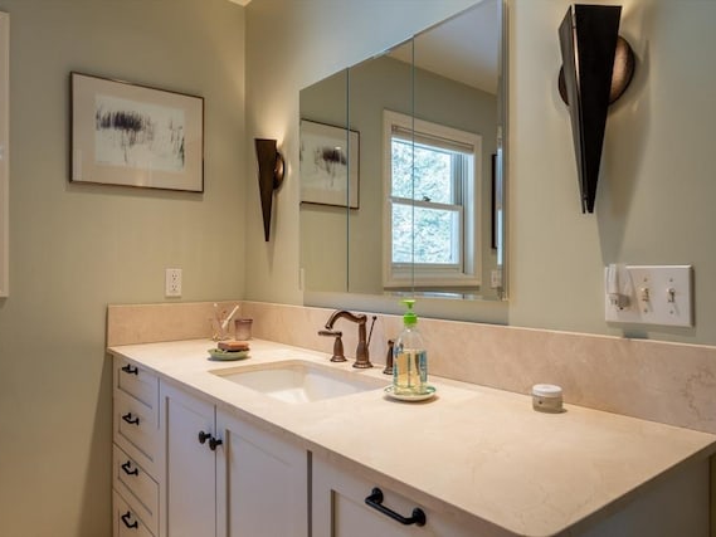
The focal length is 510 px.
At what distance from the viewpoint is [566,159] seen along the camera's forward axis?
121cm

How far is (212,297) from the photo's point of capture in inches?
89.6

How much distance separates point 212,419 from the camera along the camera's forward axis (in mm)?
1295

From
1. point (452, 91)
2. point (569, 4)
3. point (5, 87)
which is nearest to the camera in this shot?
point (569, 4)

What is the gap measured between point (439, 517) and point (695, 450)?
1.66 ft

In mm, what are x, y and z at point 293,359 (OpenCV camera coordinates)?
(-226, 317, 1786)

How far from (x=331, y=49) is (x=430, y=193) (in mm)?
771

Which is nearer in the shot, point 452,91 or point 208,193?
point 452,91

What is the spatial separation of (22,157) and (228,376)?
110cm

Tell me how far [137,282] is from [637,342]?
5.84ft

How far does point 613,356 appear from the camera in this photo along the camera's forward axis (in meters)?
1.11

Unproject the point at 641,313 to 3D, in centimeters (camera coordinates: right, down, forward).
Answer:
(59, 9, 108)

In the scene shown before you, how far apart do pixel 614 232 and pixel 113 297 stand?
69.8 inches

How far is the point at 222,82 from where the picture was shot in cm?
232

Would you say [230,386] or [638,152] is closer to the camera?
[638,152]

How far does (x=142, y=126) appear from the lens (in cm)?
207

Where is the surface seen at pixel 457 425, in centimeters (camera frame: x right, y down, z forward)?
(20, 31, 102)

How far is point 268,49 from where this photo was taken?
2245 mm

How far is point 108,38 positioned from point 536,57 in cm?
165

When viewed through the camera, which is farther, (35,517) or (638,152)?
(35,517)

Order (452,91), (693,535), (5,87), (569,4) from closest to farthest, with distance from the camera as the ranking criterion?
1. (693,535)
2. (569,4)
3. (452,91)
4. (5,87)

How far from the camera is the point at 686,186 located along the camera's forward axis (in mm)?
1021

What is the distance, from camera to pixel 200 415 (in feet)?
4.43
